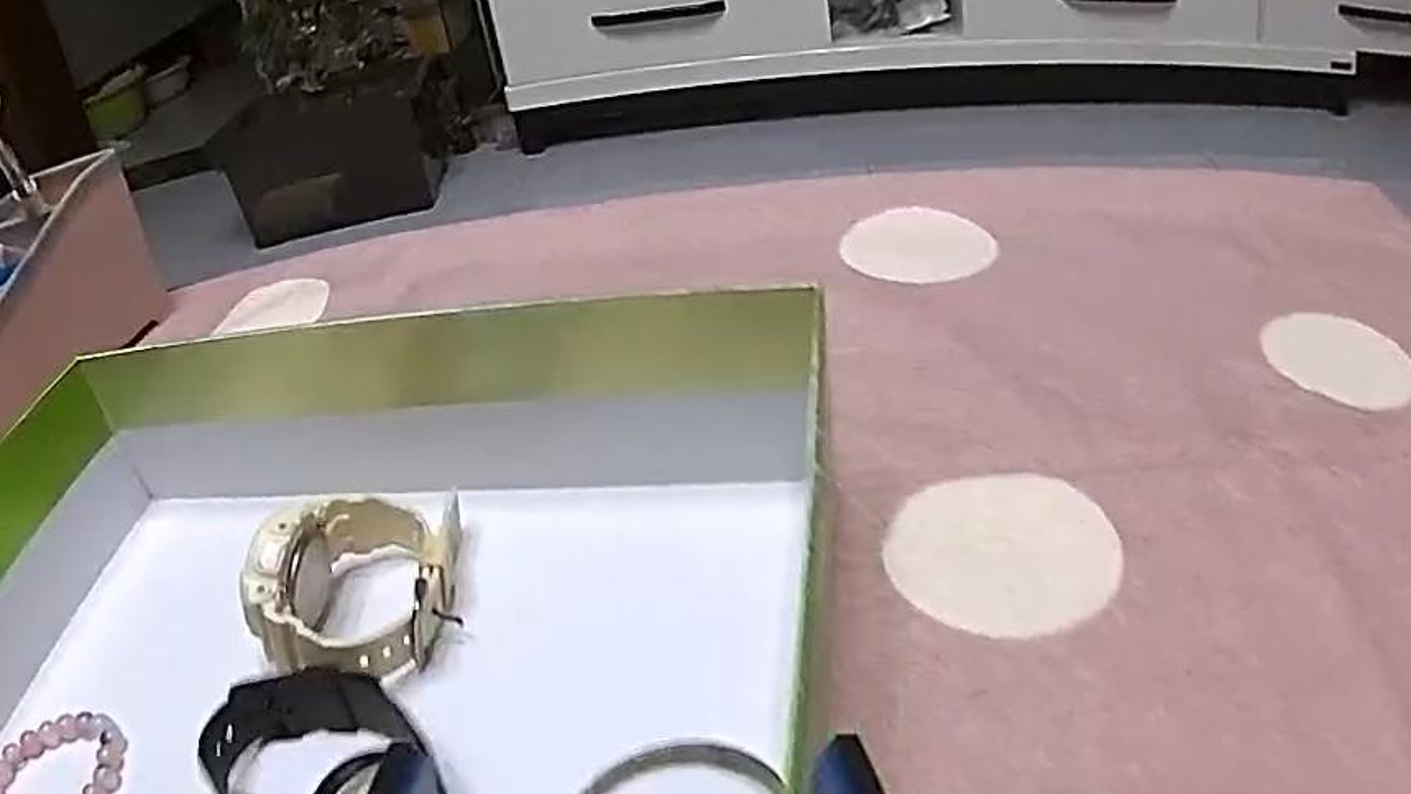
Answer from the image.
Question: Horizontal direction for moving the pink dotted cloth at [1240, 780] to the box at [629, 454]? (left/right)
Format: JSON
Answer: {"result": "left"}

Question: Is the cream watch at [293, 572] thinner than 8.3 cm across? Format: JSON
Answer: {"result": true}

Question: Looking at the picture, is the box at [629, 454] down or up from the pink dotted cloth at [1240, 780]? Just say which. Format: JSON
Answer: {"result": "up"}

